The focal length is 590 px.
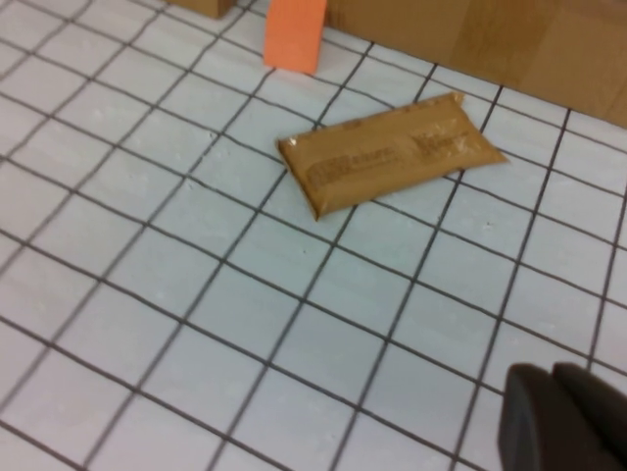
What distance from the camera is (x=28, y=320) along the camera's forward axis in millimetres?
287

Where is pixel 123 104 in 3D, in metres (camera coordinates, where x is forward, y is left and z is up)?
(0.371, 0.116, 0.089)

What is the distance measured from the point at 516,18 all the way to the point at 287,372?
25.4cm

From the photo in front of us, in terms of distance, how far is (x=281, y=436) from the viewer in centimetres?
26.6

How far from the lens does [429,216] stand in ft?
1.122

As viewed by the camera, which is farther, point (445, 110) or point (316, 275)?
point (445, 110)

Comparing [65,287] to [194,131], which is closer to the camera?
[65,287]

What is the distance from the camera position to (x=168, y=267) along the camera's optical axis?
30.9 centimetres

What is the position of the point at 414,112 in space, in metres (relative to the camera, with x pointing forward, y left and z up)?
(0.365, -0.063, 0.083)

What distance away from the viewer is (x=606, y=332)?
0.309 meters

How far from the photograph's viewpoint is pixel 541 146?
0.381 meters

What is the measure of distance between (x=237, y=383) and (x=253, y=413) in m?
0.016

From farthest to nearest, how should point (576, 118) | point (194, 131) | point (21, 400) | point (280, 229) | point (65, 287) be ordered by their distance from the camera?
point (576, 118), point (194, 131), point (280, 229), point (65, 287), point (21, 400)

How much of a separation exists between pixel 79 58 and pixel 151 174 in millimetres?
111

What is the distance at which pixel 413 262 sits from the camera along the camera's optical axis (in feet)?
1.062

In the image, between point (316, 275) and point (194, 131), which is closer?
point (316, 275)

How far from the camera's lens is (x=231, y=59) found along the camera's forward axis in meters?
0.403

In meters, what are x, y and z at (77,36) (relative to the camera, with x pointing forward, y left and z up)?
(0.402, 0.157, 0.142)

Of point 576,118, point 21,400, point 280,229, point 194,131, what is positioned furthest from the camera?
point 576,118

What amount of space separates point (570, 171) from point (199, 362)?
0.253 metres

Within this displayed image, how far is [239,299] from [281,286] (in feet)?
0.076

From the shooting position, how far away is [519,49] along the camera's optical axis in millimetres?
381

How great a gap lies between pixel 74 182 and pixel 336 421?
0.195 meters
